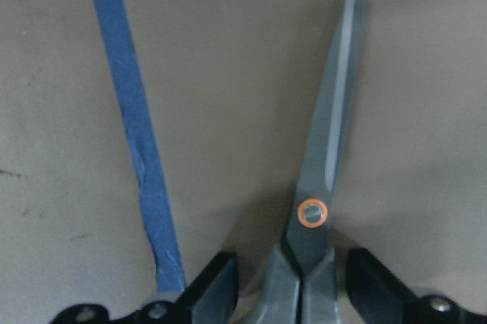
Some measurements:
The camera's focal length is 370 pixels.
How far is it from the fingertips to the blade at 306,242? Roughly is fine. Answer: 31 mm, roughly.
